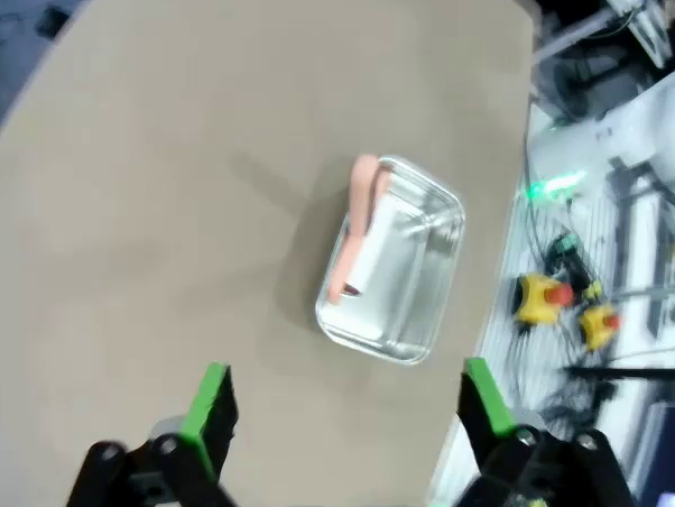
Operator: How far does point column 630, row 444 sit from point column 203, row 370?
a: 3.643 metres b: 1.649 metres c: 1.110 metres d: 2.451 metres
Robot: c: 1.110 metres
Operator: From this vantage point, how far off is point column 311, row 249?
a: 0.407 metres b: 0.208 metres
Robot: a: 0.407 metres
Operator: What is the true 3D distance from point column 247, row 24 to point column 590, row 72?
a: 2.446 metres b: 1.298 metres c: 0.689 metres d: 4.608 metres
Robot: a: 2.446 metres
